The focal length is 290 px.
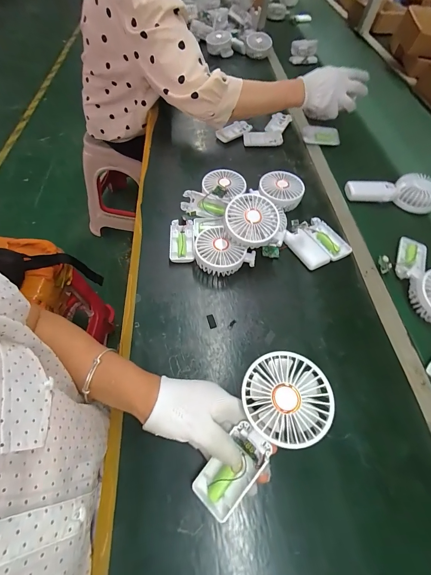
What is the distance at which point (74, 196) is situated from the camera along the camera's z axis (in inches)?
58.83

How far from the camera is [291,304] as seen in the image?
484 mm

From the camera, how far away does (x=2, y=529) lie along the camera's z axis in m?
0.199

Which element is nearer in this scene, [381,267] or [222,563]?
[222,563]

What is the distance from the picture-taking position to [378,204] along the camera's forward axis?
0.631m

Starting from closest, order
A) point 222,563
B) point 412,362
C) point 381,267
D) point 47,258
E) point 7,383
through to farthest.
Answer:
point 7,383 < point 222,563 < point 412,362 < point 381,267 < point 47,258

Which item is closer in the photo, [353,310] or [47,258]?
[353,310]

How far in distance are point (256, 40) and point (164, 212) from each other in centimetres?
80.7

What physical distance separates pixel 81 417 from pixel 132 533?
0.474 ft

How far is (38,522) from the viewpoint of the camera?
22.3 centimetres

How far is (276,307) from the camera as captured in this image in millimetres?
477

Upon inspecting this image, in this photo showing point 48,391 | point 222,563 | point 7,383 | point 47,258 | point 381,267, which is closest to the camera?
point 7,383

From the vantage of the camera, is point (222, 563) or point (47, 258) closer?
point (222, 563)

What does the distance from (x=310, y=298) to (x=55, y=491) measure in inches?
16.30

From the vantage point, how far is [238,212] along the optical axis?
1.514 feet

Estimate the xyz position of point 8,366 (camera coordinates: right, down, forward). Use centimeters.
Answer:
(-17.5, 6.6, 23.4)

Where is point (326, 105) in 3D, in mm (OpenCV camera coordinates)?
(248, -411, 626)

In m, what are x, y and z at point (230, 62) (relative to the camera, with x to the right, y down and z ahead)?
(0.052, -0.805, 0.947)

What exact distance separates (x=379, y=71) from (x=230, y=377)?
1225 mm

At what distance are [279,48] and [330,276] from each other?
4.590 feet

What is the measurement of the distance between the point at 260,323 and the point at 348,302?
0.156 meters

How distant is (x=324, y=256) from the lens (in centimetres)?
51.7

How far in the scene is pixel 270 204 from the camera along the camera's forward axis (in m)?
0.469
